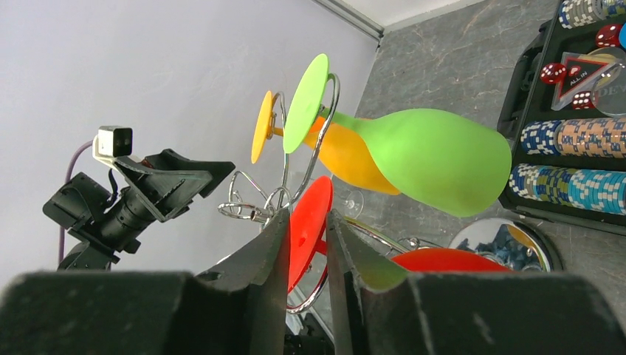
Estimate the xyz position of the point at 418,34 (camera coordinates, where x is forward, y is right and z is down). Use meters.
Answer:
(0.706, 0.239, -0.321)

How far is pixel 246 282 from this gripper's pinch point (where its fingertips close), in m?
0.082

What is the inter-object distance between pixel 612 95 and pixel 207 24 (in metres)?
0.731

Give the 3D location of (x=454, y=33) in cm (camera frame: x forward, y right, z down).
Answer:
(60.9, 27.5, -27.8)

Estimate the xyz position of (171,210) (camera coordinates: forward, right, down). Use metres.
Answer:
(0.422, -0.185, 0.042)

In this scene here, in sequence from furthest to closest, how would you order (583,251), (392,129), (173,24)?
(173,24) > (583,251) > (392,129)

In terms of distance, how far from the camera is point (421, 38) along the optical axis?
695 millimetres

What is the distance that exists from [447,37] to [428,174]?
504 millimetres

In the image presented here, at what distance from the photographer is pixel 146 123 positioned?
725 millimetres

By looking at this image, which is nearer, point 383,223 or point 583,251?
point 583,251

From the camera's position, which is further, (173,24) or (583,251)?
(173,24)

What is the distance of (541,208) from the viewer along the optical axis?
34.5 centimetres

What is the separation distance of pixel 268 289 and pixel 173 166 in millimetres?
457

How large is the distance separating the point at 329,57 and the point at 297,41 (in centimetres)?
10.1

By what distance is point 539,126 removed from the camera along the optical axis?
35.5 centimetres

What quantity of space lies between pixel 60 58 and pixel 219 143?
0.355 metres

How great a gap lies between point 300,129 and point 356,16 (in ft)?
2.473

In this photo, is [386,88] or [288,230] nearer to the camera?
[288,230]

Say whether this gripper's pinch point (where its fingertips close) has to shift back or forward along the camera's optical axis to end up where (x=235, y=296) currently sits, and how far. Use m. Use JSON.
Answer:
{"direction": "back", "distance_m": 0.103}

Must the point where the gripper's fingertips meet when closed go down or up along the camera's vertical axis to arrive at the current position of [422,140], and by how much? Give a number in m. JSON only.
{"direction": "up", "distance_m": 0.045}

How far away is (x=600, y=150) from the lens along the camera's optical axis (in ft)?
0.991

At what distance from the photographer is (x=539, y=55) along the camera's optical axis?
425 mm

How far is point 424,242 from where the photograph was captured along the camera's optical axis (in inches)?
20.70

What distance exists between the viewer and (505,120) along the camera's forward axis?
44.2 cm

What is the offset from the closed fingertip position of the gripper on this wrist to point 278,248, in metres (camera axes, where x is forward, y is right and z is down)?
(-0.050, -0.009, 0.005)

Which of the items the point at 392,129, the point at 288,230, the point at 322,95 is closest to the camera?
the point at 288,230

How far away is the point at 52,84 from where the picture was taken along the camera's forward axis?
640 mm
